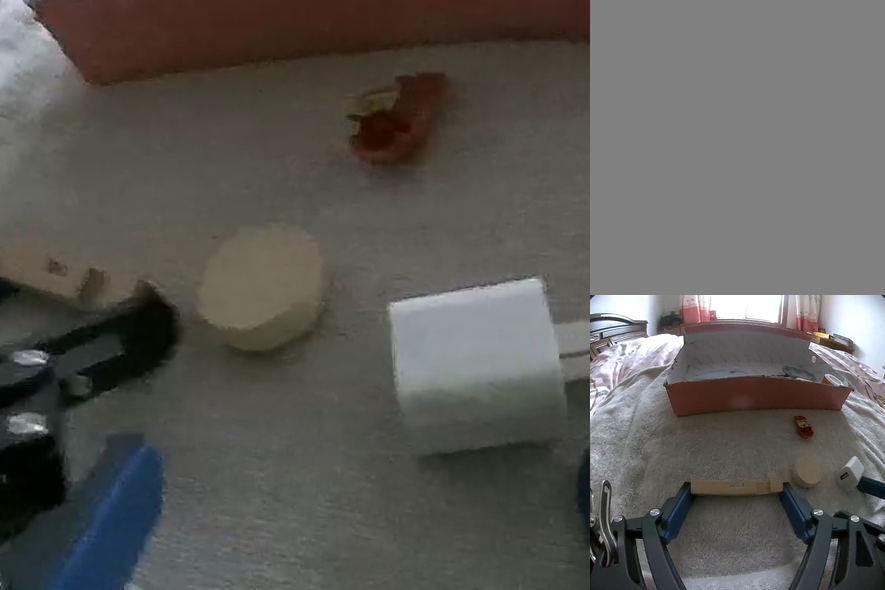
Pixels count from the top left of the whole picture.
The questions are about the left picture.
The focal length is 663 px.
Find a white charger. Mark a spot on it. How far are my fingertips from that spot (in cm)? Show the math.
Where the fingertips would meet: pixel (371, 451), depth ≈ 12.9 cm
White charger: pixel (481, 363), depth ≈ 10.9 cm
Ahead = object depth − fingertip depth = 10.9 − 12.9 = -2.0 cm
Right of the fingertips ≈ 1.8 cm
Down from the fingertips ≈ -2.1 cm
Straight-line distance = √(ahead² + right² + down²) = √((-2.0)² + 1.8² + (-2.1)²) = 3.4 cm
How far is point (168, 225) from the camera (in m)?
0.189
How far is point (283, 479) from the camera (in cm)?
13.2
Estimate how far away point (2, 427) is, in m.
0.096
